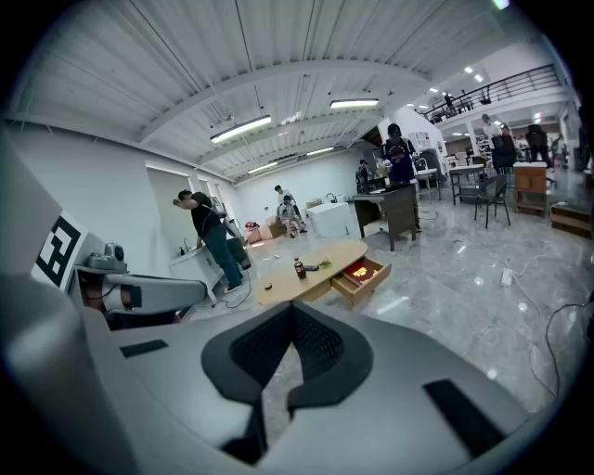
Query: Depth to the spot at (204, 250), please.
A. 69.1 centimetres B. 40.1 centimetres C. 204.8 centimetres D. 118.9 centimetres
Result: C
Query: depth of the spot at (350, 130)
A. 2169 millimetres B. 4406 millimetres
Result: B
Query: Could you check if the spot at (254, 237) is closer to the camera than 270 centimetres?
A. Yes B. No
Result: B
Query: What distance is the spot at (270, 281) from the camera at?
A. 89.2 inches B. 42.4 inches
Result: B
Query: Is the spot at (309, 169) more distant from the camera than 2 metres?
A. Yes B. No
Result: A
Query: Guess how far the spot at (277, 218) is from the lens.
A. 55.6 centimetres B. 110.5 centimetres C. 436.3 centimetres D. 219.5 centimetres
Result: C
